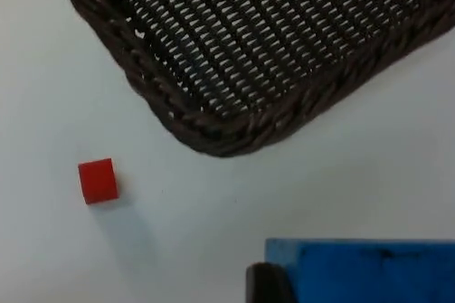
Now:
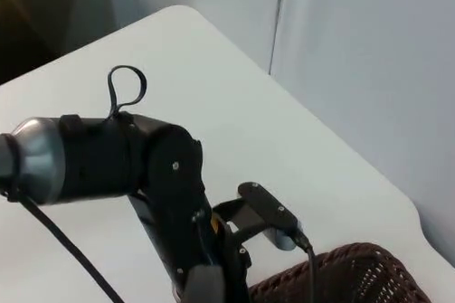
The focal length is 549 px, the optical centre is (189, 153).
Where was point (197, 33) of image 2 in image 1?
out of view
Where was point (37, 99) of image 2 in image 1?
out of view
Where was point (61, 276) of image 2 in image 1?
[63, 63]
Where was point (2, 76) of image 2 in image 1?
out of view
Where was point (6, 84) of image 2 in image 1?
out of view
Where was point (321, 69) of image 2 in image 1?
out of view
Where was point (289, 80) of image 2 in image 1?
out of view
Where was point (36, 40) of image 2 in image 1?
out of view
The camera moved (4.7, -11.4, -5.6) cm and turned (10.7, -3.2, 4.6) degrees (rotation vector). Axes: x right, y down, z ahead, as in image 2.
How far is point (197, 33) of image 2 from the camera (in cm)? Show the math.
Same point in image 1: out of view, so can't triangulate
Depth by eye ≈ 85.3 cm
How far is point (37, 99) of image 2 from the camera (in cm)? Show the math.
Same point in image 1: out of view, so can't triangulate
Depth by eye ≈ 78.1 cm
